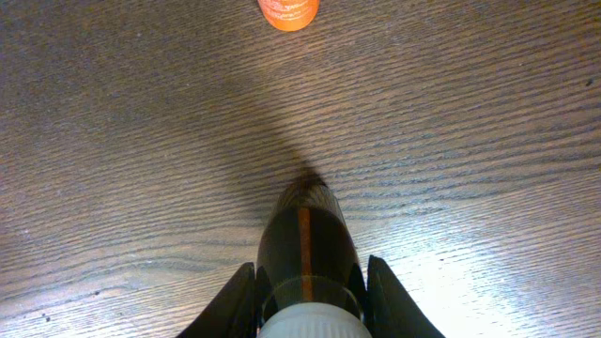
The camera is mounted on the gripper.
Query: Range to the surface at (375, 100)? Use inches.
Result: 5.9 in
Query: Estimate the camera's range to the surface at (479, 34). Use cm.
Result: 14.3 cm
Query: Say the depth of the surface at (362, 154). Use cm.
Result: 15.3 cm
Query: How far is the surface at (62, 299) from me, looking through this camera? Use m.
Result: 0.171 m
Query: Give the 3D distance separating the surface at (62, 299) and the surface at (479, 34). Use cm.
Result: 26.1 cm
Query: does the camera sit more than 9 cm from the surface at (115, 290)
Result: yep
